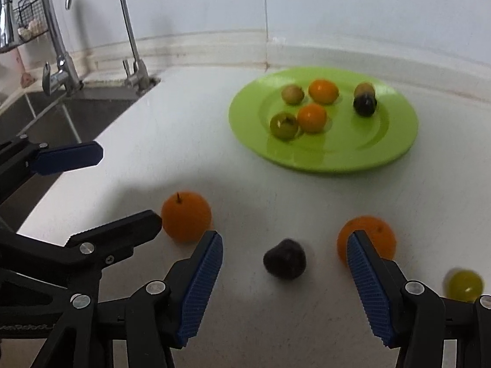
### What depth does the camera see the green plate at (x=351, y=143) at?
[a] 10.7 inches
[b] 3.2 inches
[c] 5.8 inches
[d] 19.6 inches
a

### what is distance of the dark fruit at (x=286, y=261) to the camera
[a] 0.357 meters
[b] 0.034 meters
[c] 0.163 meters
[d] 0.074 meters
c

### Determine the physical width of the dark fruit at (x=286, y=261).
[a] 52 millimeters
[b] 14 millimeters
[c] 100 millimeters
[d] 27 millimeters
d

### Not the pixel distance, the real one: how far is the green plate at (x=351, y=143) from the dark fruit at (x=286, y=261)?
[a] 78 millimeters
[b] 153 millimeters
b

